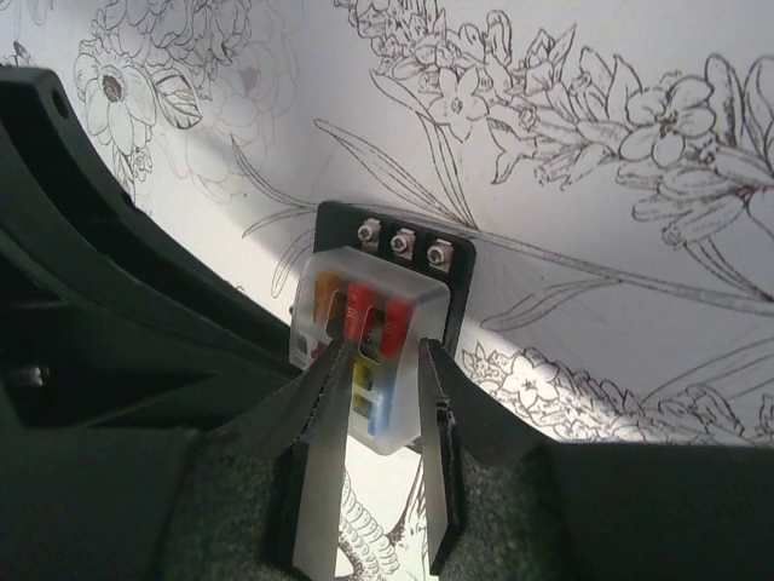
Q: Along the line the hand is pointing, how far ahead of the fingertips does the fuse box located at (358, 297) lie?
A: About 15 millimeters
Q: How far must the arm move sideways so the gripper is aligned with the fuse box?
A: Left: 5 millimeters
